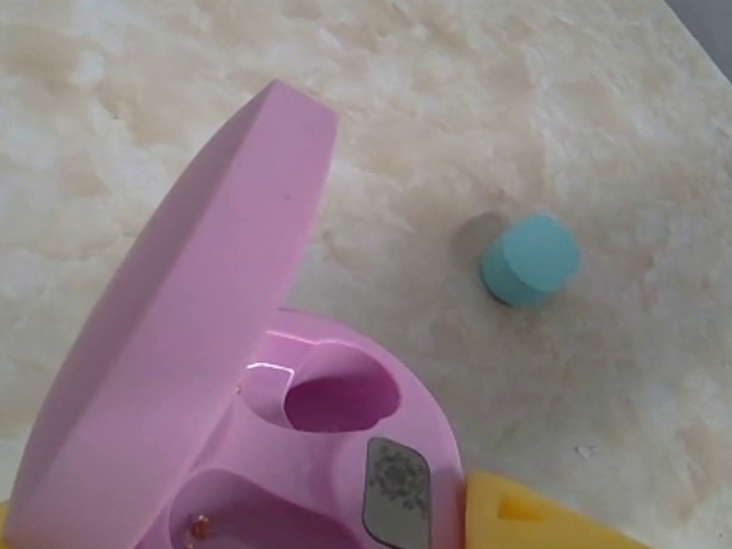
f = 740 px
Query: How far away does the spot at 205,19 sit from the point where this was shot? Tell me briefly.
Result: The camera is 395 mm from the spot at 205,19.
Query: Give me the range from the camera to the spot at 623,352. Tell me briefly.
Result: It's 439 mm away.
Query: Which sits closer to the camera, the spot at 412,185 or the spot at 427,30, in this frame? Tell me briefly.
Result: The spot at 412,185 is closest.
Query: Which is the more distant of the spot at 582,241 and the spot at 189,272? Tell me briefly.
Result: The spot at 582,241 is deeper.
Query: How far does the spot at 401,160 lie from the point of view of this shot? Tell me briefly.
Result: It's roughly 422 mm from the lens.
Query: How far would I have to move to get from the spot at 623,352 to the spot at 205,19 in a straight line? Tell me briefly.
Result: They're about 302 mm apart.
